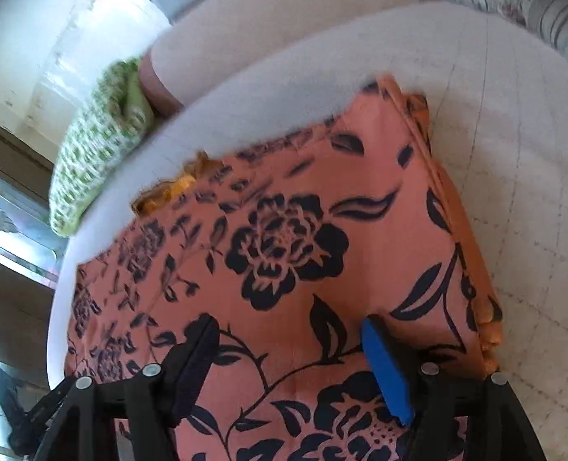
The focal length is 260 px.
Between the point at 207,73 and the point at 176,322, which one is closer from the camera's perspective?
the point at 176,322

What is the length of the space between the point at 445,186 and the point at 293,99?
23.1 cm

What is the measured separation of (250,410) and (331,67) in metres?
0.367

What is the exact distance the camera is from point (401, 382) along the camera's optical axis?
0.209 feet

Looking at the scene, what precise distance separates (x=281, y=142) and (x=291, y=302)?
0.150m

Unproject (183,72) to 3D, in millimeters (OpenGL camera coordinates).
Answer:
(-248, 397, -510)

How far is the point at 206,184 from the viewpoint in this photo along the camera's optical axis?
0.829 ft

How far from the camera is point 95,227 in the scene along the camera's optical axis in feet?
1.727

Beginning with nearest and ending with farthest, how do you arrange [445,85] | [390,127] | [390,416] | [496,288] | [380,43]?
[390,416], [496,288], [390,127], [445,85], [380,43]

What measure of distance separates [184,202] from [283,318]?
0.182 meters

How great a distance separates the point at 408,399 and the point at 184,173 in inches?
12.63

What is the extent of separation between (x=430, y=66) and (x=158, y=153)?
1.670 feet

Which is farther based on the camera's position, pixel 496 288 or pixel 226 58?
pixel 226 58

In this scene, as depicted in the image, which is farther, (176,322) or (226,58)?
(226,58)

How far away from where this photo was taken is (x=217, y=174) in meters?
0.249

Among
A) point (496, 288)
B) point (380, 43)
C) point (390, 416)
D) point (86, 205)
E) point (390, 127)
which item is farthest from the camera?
point (86, 205)

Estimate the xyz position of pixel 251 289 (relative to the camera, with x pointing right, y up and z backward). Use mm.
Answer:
(-19, -34, -146)

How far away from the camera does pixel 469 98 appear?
0.154 metres

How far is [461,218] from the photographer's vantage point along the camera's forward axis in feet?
0.344

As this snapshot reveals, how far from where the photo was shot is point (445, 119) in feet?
0.523

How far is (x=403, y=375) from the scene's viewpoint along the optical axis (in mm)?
65

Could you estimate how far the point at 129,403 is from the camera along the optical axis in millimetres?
51

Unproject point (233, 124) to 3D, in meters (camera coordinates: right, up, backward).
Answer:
(-0.071, 0.150, -0.335)
